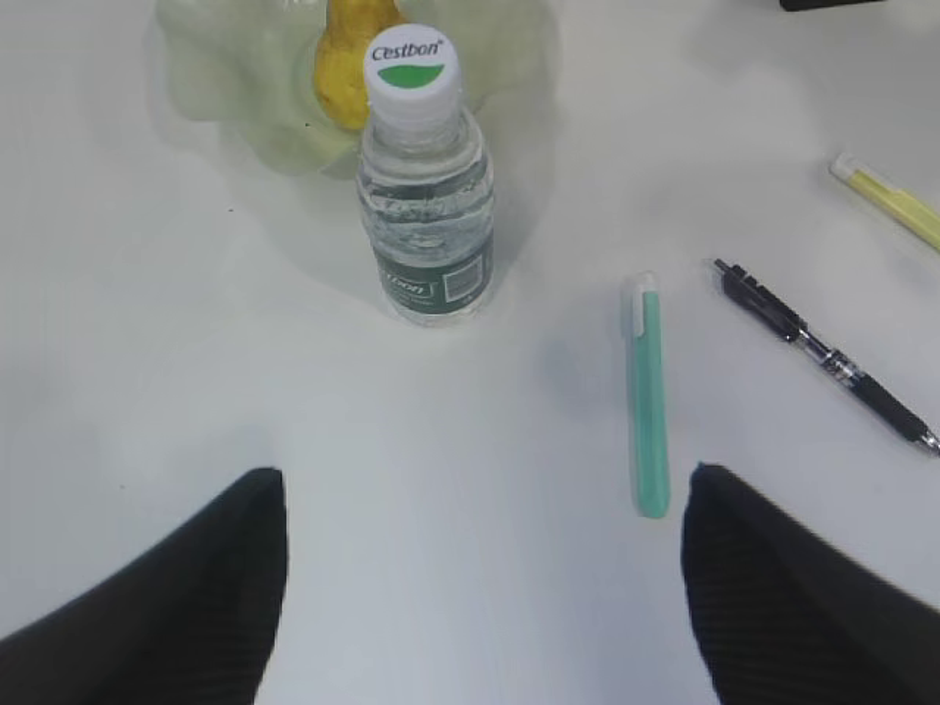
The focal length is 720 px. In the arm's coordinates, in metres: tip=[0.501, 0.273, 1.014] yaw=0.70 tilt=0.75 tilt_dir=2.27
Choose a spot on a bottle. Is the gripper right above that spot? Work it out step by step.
Bottle: pixel (426, 168)
Spot straight below the gripper: (476, 584)
Error right in the image ≈ -0.020 m
Error up in the image ≈ 0.139 m
Image right, in the arm's axes = (cos(yaw), sin(yaw)) = (cos(0.70), sin(0.70)) = (0.765, 0.644)
Image up, in the arm's axes = (-sin(yaw), cos(yaw)) = (-0.644, 0.765)
Move = error right × image right + error up × image up = -0.020 × (0.765, 0.644) + 0.139 × (-0.644, 0.765) = (-0.105, 0.093) m
Goal = tip + move = (0.501, 0.273) + (-0.105, 0.093) = (0.396, 0.366) m
Length of the move = √((-0.105)² + 0.093²) = 0.140 m
Lined up (within 0.02 m)? 0.140 ≥ 0.02, so no
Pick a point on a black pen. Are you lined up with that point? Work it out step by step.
Black pen: pixel (739, 285)
Spot straight below the gripper: (476, 584)
Error right in the image ≈ 0.140 m
Error up in the image ≈ 0.154 m
Image right, in the arm's axes = (cos(yaw), sin(yaw)) = (cos(0.70), sin(0.70)) = (0.765, 0.644)
Image up, in the arm's axes = (-sin(yaw), cos(yaw)) = (-0.644, 0.765)
Move = error right × image right + error up × image up = 0.140 × (0.765, 0.644) + 0.154 × (-0.644, 0.765) = (0.008, 0.208) m
Goal = tip + move = (0.501, 0.273) + (0.008, 0.208) = (0.509, 0.481) m
Length of the move = √(0.008² + 0.208²) = 0.208 m
Lined up (within 0.02 m)? 0.208 ≥ 0.02, so no
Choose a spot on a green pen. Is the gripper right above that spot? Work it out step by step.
Green pen: pixel (651, 447)
Spot straight below the gripper: (476, 584)
Error right in the image ≈ 0.086 m
Error up in the image ≈ 0.065 m
Image right, in the arm's axes = (cos(yaw), sin(yaw)) = (cos(0.70), sin(0.70)) = (0.765, 0.644)
Image up, in the arm's axes = (-sin(yaw), cos(yaw)) = (-0.644, 0.765)
Move = error right × image right + error up × image up = 0.086 × (0.765, 0.644) + 0.065 × (-0.644, 0.765) = (0.024, 0.105) m
Goal = tip + move = (0.501, 0.273) + (0.024, 0.105) = (0.525, 0.378) m
Length of the move = √(0.024² + 0.105²) = 0.108 m
Lined up (within 0.02 m)? 0.108 ≥ 0.02, so no
